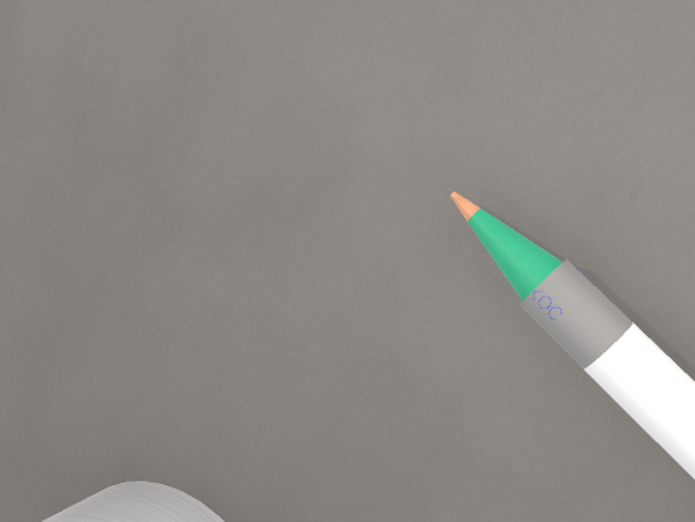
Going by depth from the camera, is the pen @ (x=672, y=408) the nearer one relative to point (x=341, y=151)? yes
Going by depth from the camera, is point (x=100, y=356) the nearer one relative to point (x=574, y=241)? no
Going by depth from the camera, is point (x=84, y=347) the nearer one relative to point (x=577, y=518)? no
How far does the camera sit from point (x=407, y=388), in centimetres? 11.6 cm
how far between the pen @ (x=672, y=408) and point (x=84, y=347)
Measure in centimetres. 10.9 cm
